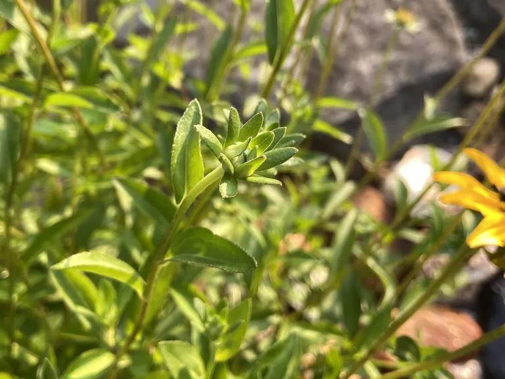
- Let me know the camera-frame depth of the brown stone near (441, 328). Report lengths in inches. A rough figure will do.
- The camera sees the brown stone near (441, 328) at a depth of 22 in.
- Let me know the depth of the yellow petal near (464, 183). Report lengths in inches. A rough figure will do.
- The camera sees the yellow petal near (464, 183) at a depth of 11 in.
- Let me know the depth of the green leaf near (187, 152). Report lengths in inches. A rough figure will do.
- The camera sees the green leaf near (187, 152) at a depth of 10 in.
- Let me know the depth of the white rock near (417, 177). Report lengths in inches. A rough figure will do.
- The camera sees the white rock near (417, 177) at a depth of 26 in.
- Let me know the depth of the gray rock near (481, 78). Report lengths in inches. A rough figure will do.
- The camera sees the gray rock near (481, 78) at a depth of 32 in.
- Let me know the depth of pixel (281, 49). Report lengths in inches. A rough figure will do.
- The camera sees pixel (281, 49) at a depth of 11 in.
